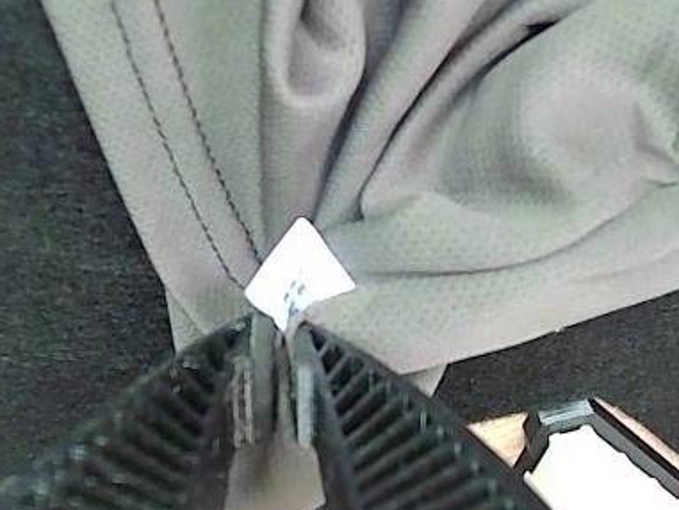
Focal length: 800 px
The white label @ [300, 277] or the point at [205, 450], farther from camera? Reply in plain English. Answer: Between the white label @ [300, 277] and the point at [205, 450], the more distant from the lens is the white label @ [300, 277].
